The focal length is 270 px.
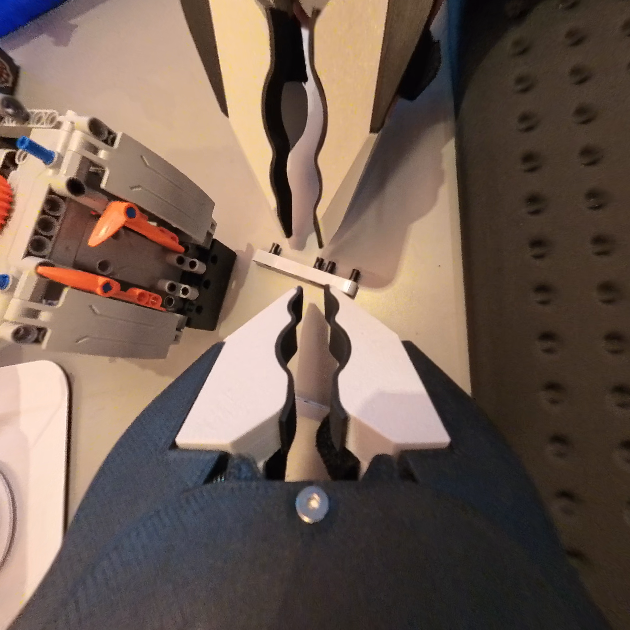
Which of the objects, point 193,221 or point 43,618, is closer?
point 43,618

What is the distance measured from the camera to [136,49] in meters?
0.245

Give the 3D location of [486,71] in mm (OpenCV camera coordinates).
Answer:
(92, -131, 146)

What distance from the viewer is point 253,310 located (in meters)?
0.179

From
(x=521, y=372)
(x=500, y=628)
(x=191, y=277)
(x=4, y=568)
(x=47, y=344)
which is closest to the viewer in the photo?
(x=500, y=628)

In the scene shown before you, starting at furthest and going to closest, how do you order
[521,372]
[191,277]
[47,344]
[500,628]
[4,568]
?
[4,568], [191,277], [521,372], [47,344], [500,628]

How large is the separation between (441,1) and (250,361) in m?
0.152

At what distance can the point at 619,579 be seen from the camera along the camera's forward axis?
4.00 inches

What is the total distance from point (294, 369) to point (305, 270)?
62 mm

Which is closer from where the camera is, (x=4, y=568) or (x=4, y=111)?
(x=4, y=111)

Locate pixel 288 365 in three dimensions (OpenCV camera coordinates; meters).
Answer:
(-0.017, 0.032, 0.168)

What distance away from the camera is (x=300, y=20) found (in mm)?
124

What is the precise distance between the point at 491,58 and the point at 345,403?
0.646 ft

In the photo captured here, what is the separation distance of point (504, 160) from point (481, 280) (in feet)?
0.200

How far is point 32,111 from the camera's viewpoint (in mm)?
107

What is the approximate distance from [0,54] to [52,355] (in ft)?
1.022

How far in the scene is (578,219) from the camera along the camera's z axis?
124 mm

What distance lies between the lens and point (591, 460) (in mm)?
109

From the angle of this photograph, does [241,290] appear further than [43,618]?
Yes

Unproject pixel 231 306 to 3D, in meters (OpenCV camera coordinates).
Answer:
(-0.057, -0.005, 0.183)

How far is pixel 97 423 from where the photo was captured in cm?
19.4

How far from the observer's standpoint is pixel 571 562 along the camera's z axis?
4.16 inches

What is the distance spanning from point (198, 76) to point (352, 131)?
0.198 metres
